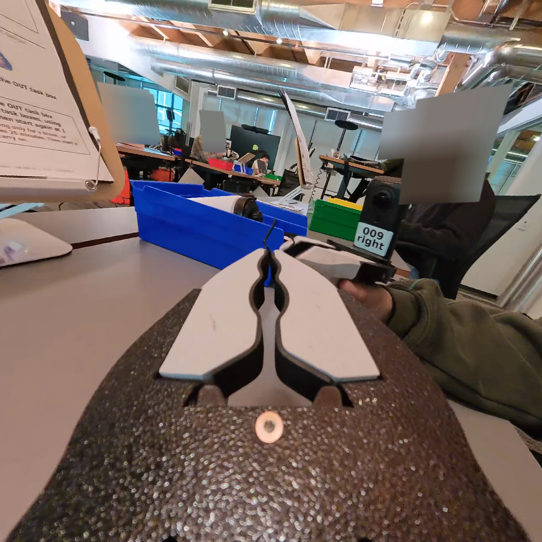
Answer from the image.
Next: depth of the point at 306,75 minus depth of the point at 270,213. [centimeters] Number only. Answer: 433.1
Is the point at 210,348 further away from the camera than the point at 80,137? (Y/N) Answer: N
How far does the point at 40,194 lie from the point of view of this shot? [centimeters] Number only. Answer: 24.0
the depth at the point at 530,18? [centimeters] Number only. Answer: 260.4
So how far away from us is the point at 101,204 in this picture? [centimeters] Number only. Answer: 280.1
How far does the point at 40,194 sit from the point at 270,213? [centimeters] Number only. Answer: 38.7
